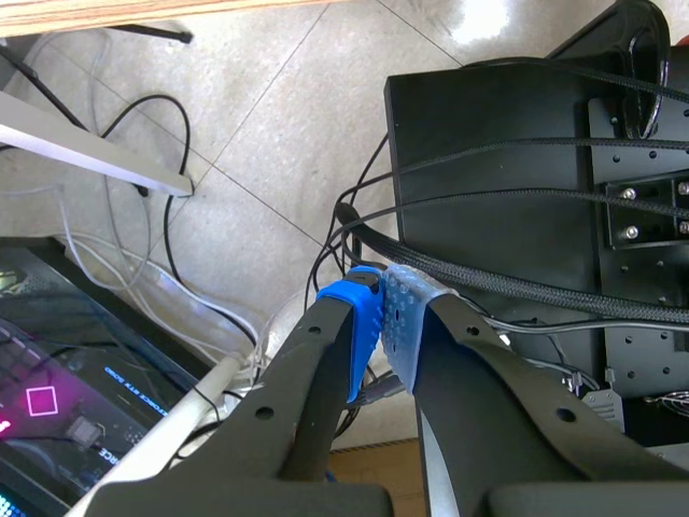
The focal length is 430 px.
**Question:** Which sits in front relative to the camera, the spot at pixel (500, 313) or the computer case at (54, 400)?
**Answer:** That would be the spot at pixel (500, 313).

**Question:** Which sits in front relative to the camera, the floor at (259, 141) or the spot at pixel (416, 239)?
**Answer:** That would be the spot at pixel (416, 239).

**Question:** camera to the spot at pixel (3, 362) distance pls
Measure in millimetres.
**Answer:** About 664 mm from the camera.

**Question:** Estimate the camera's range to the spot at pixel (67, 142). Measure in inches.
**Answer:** The depth is 16.9 in.

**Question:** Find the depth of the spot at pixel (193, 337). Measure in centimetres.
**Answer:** Estimated at 84.0 cm.

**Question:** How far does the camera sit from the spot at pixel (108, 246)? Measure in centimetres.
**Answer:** Roughly 82.3 cm.

